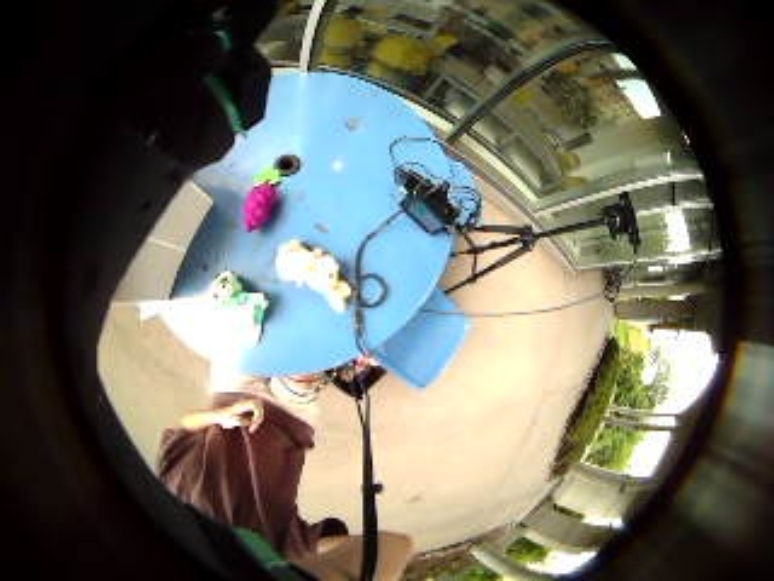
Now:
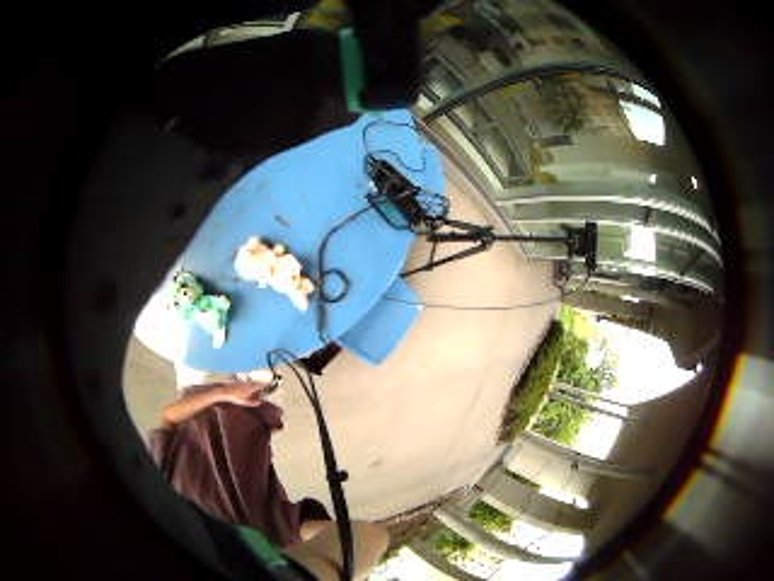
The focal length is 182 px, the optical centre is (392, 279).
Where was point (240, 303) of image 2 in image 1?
[278, 303]
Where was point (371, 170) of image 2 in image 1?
[401, 180]
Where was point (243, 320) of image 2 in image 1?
[280, 320]
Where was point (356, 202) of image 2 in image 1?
[391, 209]
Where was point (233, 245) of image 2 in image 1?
[274, 248]
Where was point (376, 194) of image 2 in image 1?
[408, 201]
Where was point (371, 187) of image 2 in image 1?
[403, 195]
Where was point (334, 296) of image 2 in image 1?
[372, 301]
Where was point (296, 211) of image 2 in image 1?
[334, 220]
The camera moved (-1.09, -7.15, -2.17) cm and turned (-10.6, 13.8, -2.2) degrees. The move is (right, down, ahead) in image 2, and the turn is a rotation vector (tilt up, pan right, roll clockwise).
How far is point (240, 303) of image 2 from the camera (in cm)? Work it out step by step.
Same point in image 1: (278, 303)
Lens distortion: too large to triangulate
Estimated depth ≈ 31.6 cm
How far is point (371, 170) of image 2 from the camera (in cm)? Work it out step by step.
Same point in image 1: (401, 180)
Lens distortion: too large to triangulate
Estimated depth ≈ 44.1 cm
